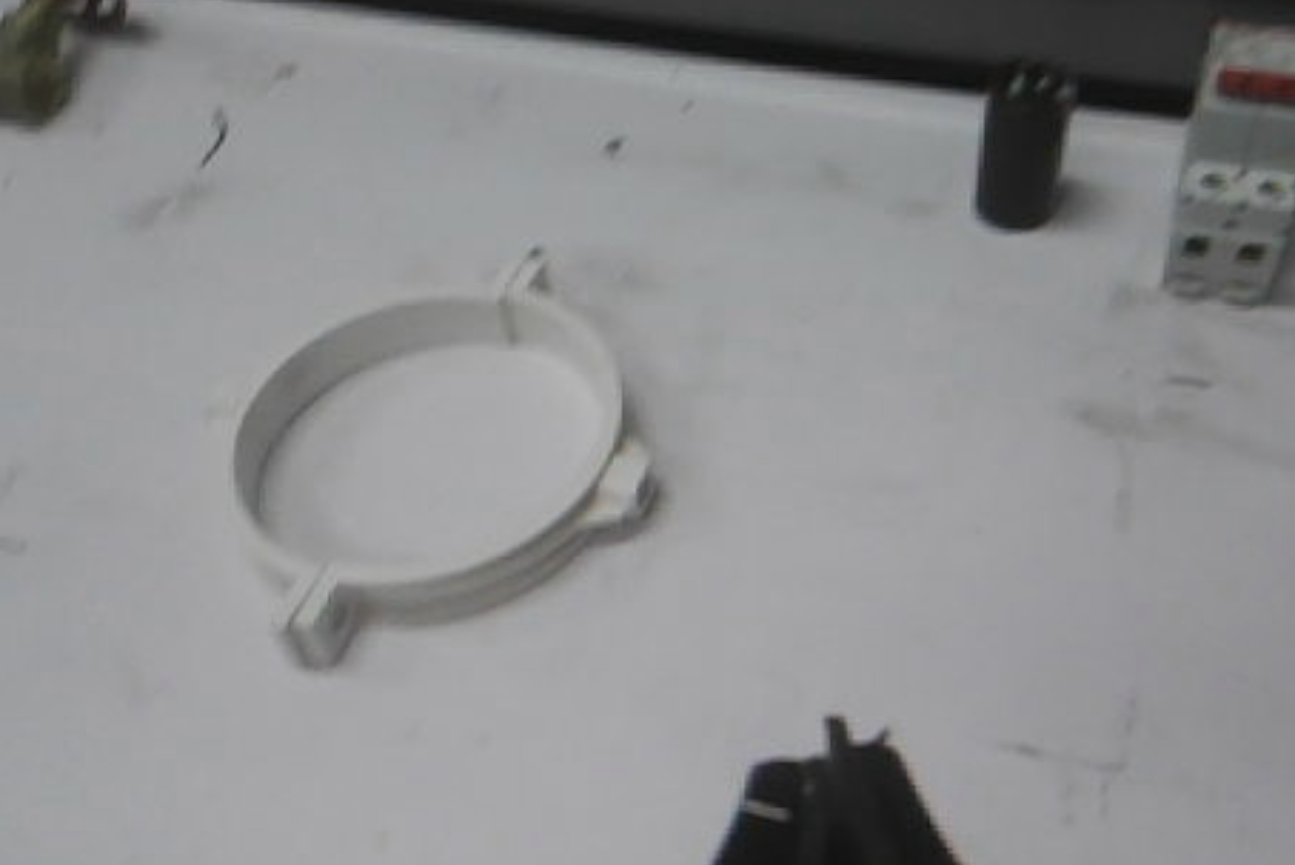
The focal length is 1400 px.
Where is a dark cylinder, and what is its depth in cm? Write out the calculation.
Position in the image: (1034, 95)
Opposite edges: (1006, 226), (1038, 63)
Size in the image = sqrt((1038 - 1006)^2 + (226 - 63)^2) = 166 px
True size: about 5.6 cm
Distance from the camera = focal length * true size / size in the image = 1400 * 5.6 / 166 = 47.2 cm
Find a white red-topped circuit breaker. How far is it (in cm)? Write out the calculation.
Position in the image: (1262, 69)
Opposite edges: (1217, 296), (1271, 27)
Size in the image = sqrt((1271 - 1217)^2 + (296 - 27)^2) = 274 px
True size: about 8.7 cm
Distance from the camera = focal length * true size / size in the image = 1400 * 8.7 / 274 = 44.5 cm
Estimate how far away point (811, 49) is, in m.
0.569
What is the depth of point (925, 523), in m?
0.424
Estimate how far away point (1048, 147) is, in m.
0.478
